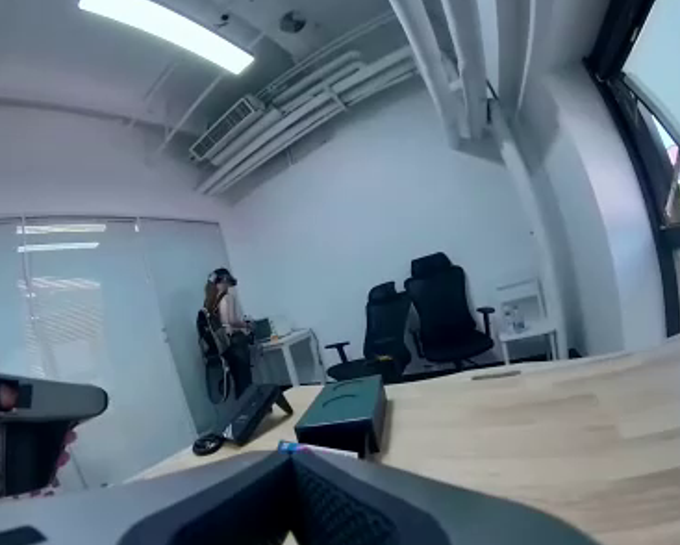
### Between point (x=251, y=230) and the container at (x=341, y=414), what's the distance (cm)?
Approximately 336.4 centimeters.

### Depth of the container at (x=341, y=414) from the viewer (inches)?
Roughly 18.9 inches.

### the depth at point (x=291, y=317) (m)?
It's 3.282 meters away.

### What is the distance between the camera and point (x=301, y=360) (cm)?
Depth: 323.4 centimeters.

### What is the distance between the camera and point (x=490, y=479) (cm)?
Approximately 30.1 centimeters.

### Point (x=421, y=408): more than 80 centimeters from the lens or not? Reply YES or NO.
NO

